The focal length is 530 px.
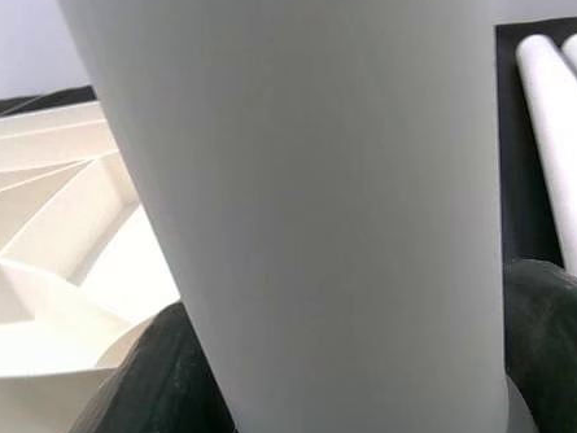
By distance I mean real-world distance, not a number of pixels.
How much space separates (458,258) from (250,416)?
3.0cm

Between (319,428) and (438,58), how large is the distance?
0.040 m

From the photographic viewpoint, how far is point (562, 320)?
0.064 m

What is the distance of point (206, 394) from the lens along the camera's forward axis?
6.5 centimetres

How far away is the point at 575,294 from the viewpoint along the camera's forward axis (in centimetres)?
6.6

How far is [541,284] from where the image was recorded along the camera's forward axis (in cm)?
7.1

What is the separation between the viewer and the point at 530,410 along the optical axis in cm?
6.6

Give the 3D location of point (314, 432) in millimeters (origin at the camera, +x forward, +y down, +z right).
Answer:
(56, 24, 3)

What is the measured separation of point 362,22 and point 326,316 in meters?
0.028

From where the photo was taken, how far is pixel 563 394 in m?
0.060

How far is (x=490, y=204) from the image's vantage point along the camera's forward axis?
5.5cm

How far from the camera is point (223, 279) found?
2.12 inches

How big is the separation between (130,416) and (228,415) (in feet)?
0.050

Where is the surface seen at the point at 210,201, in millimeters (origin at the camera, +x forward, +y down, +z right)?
(53, -1, -8)

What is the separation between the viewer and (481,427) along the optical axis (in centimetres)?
5.8

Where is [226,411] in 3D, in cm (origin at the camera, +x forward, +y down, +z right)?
(6.9, 2.6, -0.8)
